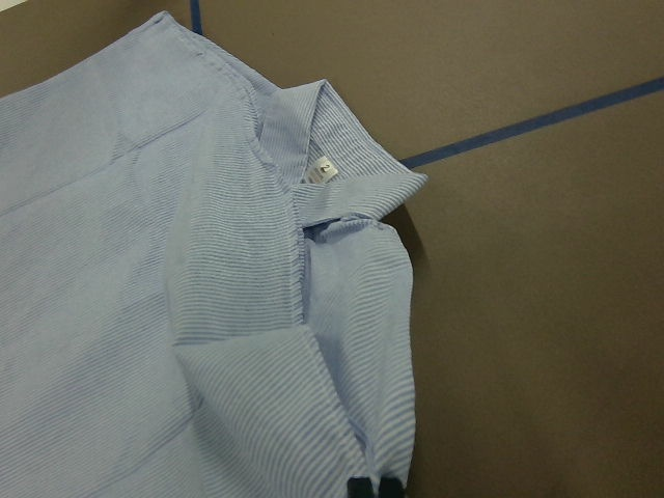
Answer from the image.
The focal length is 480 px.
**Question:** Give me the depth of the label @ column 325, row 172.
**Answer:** roughly 354 millimetres

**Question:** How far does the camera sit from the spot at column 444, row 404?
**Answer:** roughly 276 millimetres

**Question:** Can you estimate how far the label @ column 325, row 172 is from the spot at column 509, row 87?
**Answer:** roughly 152 millimetres

